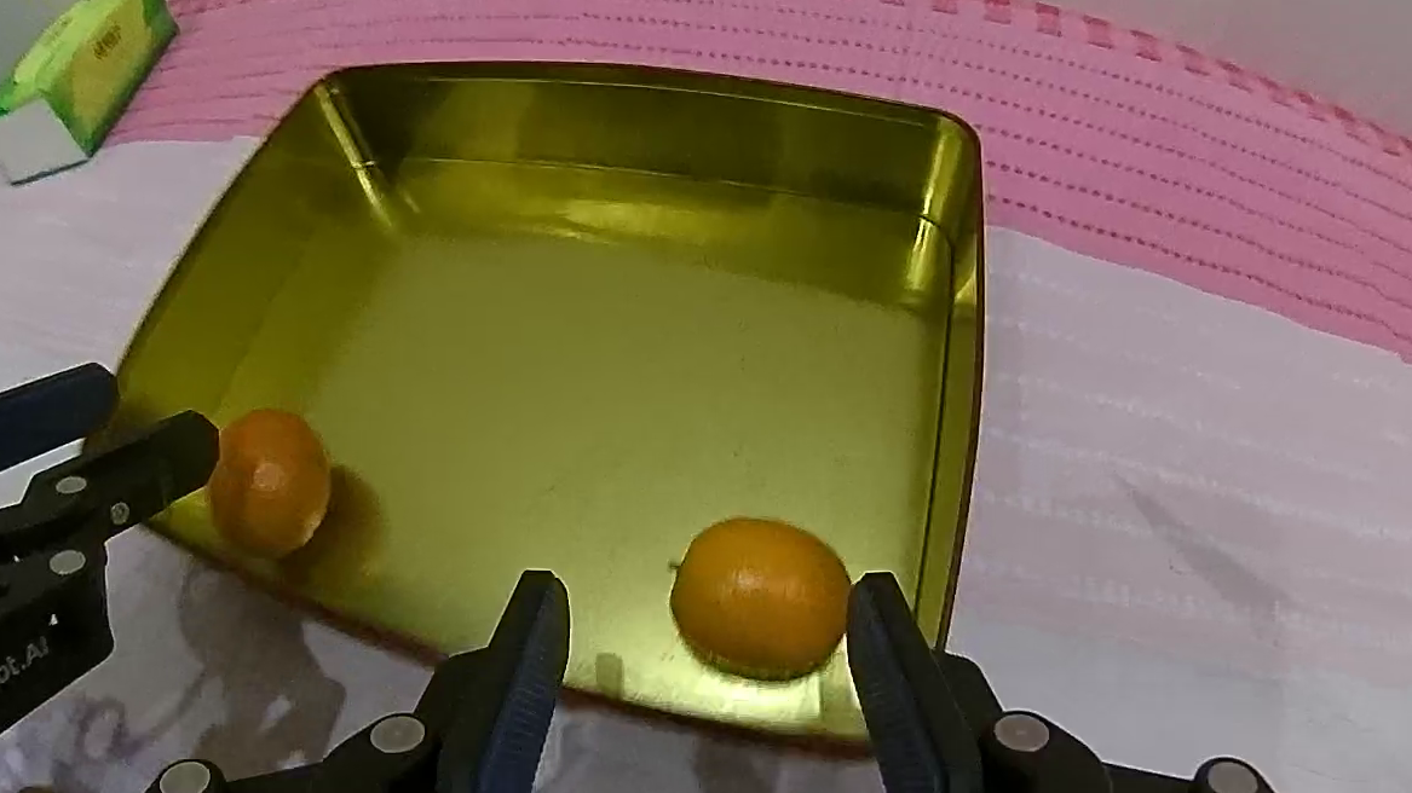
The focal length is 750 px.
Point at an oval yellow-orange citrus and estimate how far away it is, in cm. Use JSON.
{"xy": [760, 591], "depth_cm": 15.6}
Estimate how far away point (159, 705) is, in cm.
17.3
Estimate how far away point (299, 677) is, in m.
0.180
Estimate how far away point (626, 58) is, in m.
0.302
